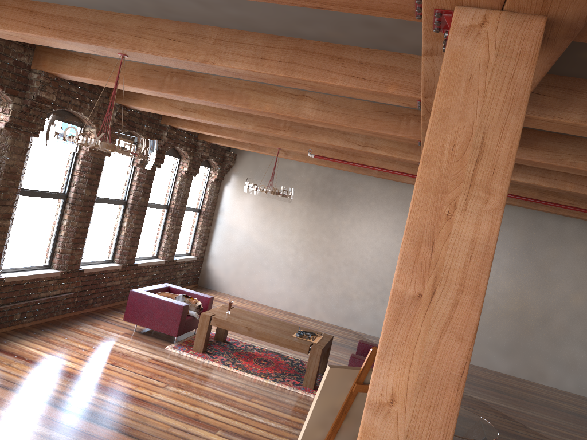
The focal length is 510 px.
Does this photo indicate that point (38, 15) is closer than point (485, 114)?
No

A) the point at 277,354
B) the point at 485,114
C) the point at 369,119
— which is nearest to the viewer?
the point at 485,114

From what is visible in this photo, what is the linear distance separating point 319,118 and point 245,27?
1.57 meters

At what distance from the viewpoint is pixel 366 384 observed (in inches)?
102

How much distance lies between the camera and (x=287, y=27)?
3.23 metres

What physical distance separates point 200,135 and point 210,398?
5573mm

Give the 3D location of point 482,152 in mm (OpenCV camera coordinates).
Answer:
(619, -145, 1660)

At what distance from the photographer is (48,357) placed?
18.8 ft

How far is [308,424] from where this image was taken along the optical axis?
2573 millimetres

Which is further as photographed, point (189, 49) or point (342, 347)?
point (342, 347)

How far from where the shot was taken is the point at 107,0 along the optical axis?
139 inches

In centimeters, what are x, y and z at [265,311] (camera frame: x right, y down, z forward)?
(-59, 239, 1050)

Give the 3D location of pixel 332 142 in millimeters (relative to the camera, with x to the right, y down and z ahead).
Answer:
(479, -671, 6282)

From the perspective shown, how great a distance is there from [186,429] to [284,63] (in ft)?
11.6

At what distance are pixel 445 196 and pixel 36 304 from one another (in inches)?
254

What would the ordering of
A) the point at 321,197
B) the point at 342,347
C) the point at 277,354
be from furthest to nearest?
the point at 321,197, the point at 342,347, the point at 277,354

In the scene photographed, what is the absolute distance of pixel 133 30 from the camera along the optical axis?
12.1 feet

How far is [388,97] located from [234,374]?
4.55 m

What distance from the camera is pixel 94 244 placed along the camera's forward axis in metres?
7.85

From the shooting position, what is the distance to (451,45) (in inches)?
67.3

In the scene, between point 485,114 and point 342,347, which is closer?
point 485,114

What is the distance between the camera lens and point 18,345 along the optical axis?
19.2 ft

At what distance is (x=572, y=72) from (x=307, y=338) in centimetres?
503
